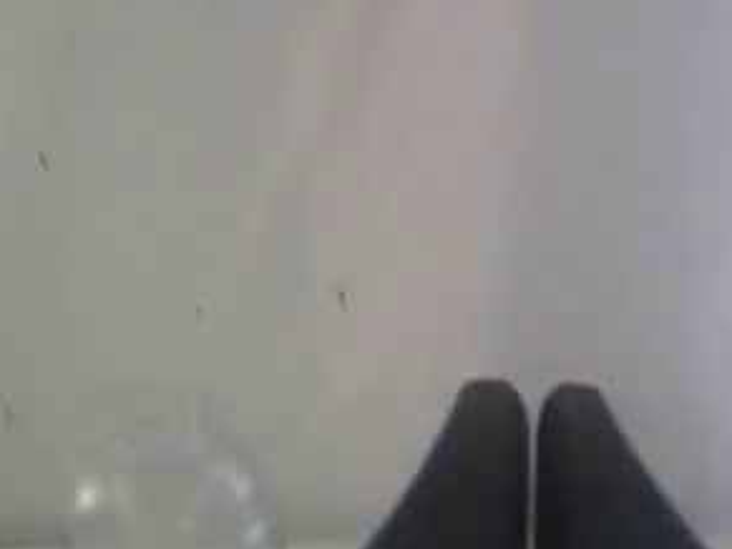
the point at 318,66 range from camera = 748 mm
depth reading for the point at 353,381 = 800 mm
the point at 358,144 camera range = 757 mm
the point at 305,431 range from camera = 815 mm
depth at the point at 355,363 = 797 mm
depth at the point at 713,525 = 790 mm
distance the point at 318,66 to the point at 119,313 = 205 mm
Distance (the point at 355,363, the point at 353,381) = 12 mm
